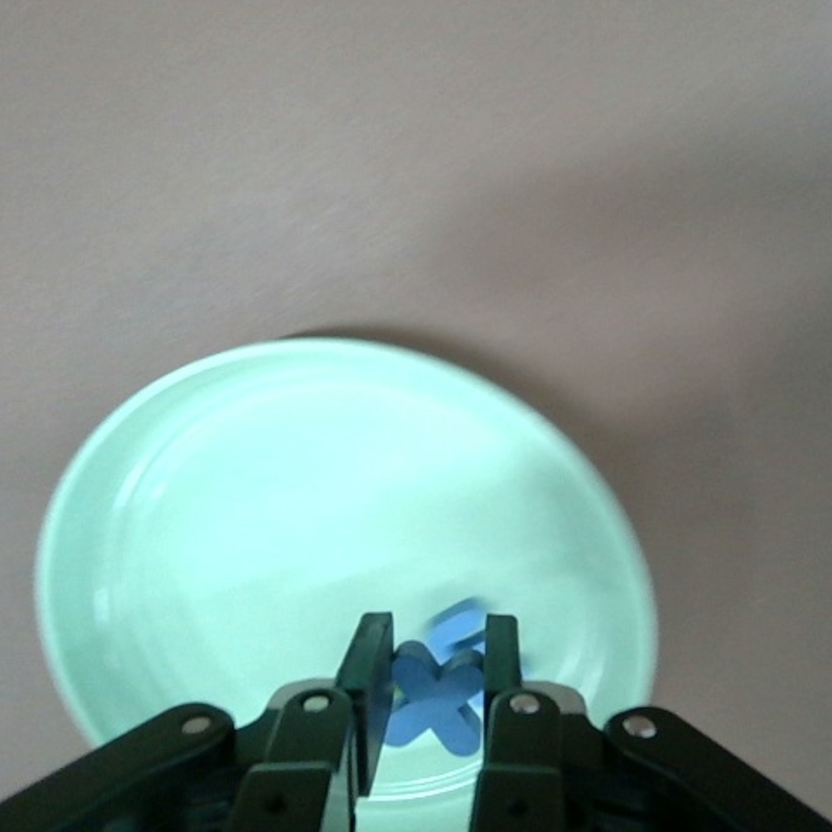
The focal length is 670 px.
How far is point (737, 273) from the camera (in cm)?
20.0
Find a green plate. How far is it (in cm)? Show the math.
Position in the image: (286, 489)
Edge pixels: (40, 545), (627, 525)
Size in the image = √((627 - 40)² + (545 - 525)²) = 587 px
Physical size ≈ 18.4 cm
Distance from the camera = focal length · physical size / size in the image = 670 · 18.4 / 587 = 21.0 cm
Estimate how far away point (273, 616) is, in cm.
24.0
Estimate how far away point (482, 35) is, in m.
0.187
